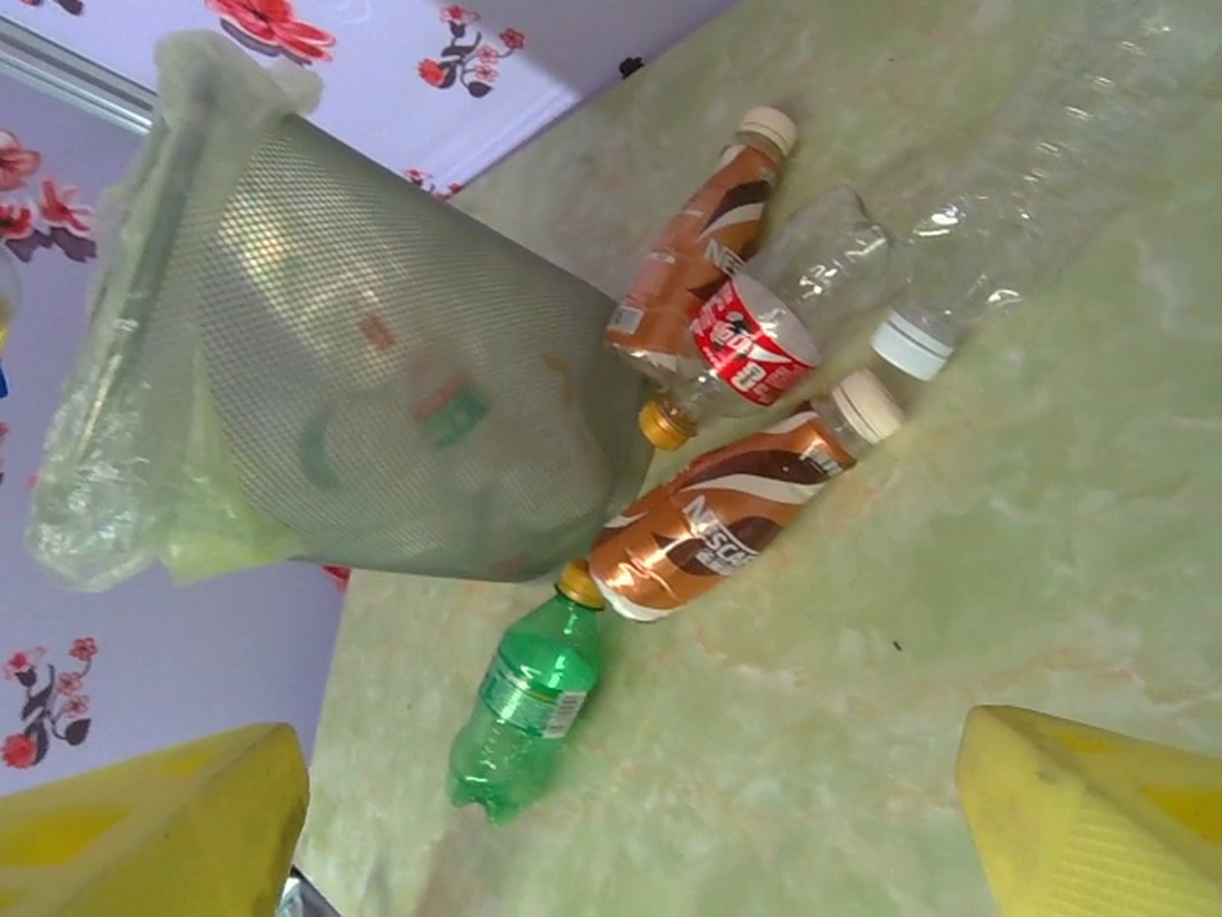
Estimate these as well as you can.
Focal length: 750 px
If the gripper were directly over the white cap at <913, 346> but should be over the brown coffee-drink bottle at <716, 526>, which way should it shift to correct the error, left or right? left
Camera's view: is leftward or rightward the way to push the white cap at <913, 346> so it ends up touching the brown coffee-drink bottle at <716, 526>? leftward
